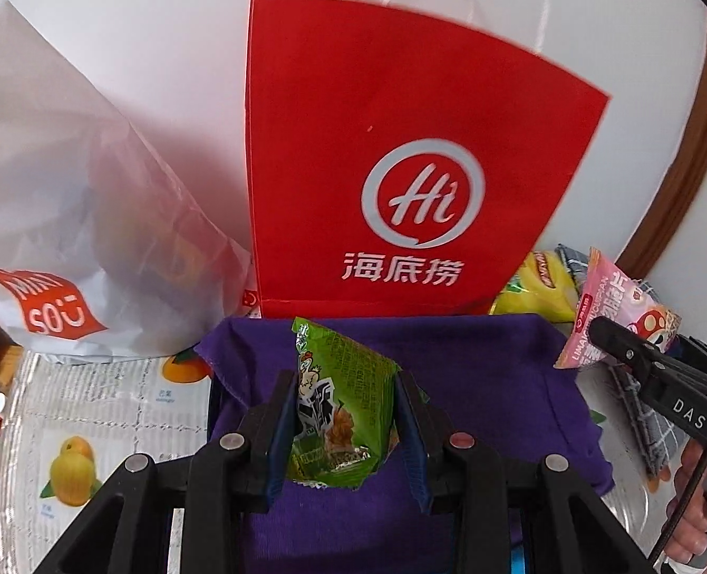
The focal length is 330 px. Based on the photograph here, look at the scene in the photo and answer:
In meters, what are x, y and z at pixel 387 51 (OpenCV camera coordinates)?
(0.018, -0.119, 0.131)

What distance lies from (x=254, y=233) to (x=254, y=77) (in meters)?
0.105

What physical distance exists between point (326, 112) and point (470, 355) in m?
0.254

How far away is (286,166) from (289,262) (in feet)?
0.250

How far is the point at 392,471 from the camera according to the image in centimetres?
21.9

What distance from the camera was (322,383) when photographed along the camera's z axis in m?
0.105

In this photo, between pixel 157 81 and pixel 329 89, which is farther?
pixel 157 81

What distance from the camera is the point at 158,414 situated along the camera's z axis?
0.217m

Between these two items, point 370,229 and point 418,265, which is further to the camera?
point 418,265

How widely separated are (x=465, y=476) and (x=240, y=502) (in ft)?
0.175

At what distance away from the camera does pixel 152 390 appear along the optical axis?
0.751 ft

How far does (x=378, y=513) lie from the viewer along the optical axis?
0.194 m

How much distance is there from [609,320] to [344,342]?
163 millimetres

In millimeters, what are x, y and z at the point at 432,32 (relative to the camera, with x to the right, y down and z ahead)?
(41, -129, 123)

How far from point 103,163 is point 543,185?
0.286 m

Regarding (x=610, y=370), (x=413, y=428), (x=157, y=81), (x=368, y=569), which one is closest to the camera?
(x=413, y=428)

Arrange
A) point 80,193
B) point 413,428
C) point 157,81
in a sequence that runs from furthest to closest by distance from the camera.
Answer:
point 157,81 → point 80,193 → point 413,428

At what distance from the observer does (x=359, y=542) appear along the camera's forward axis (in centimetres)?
17.6

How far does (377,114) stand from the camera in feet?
0.521

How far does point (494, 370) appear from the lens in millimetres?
295

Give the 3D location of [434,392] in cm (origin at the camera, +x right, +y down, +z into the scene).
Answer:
(7.3, 9.4, 27.3)

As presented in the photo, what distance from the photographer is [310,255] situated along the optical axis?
0.230 meters

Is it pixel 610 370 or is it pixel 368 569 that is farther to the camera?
pixel 610 370
